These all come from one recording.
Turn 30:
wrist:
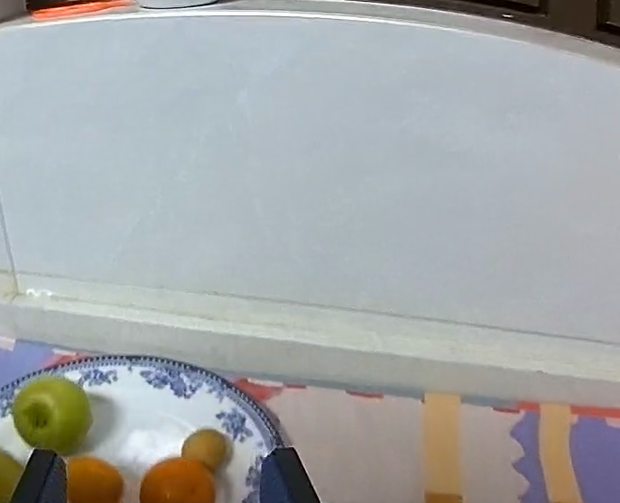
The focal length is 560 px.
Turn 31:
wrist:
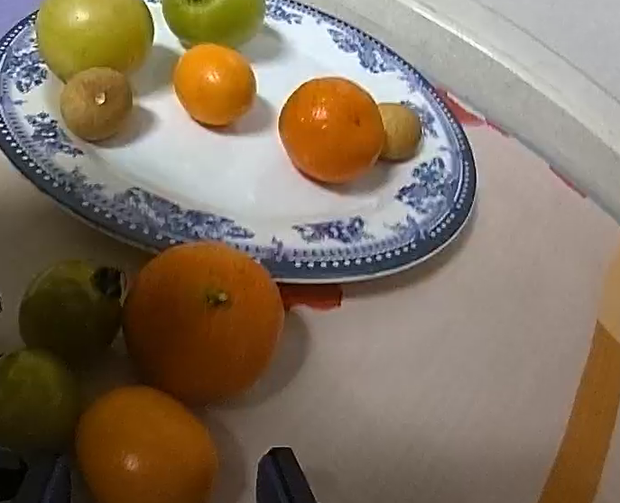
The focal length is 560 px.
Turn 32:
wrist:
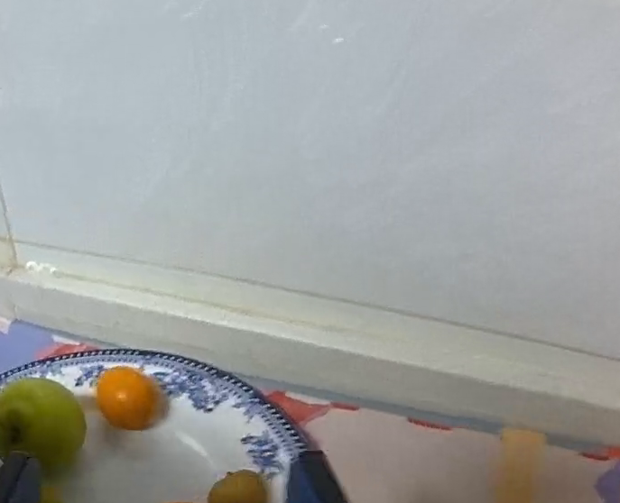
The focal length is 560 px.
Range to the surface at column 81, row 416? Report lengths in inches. approx. 9.3in
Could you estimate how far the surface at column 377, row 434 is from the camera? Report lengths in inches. approx. 11.1in
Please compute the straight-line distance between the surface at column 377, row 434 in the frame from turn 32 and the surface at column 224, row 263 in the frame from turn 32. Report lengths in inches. approx. 4.8in
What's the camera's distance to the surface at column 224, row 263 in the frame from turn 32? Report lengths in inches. approx. 11.6in
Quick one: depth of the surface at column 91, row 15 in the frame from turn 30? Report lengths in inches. approx. 11.6in
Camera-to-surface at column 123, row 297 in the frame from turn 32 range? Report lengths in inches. approx. 12.1in
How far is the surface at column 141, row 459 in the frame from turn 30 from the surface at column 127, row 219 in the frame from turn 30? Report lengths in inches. approx. 6.1in
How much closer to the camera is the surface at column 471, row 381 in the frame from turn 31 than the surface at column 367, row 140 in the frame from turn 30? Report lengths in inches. 5.1in
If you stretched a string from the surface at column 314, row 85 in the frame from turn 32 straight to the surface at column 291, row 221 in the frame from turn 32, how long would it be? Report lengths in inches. approx. 2.7in
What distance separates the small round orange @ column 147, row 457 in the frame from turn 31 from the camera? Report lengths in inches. approx. 4.3in
